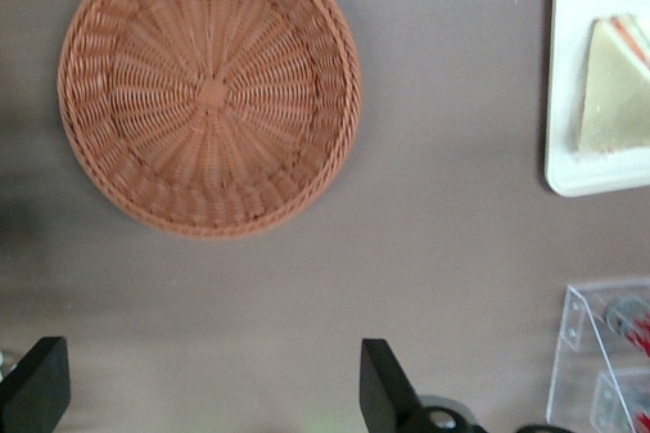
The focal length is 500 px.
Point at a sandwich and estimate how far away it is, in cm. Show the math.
Pixel: (618, 84)
Edges: (619, 16), (619, 149)
Span in the image = 149 − 16 = 133 px
Real span ≈ 14.8 cm
Distance = focal length × real span ÷ span in the image = 500 × 14.8 ÷ 133 = 55.6 cm
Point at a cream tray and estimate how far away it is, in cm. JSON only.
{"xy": [573, 64], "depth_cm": 53.3}
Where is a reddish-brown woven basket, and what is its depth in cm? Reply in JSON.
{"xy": [210, 86], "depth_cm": 51.4}
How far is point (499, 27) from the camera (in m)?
0.523
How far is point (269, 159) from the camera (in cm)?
54.6
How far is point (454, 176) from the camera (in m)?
0.577
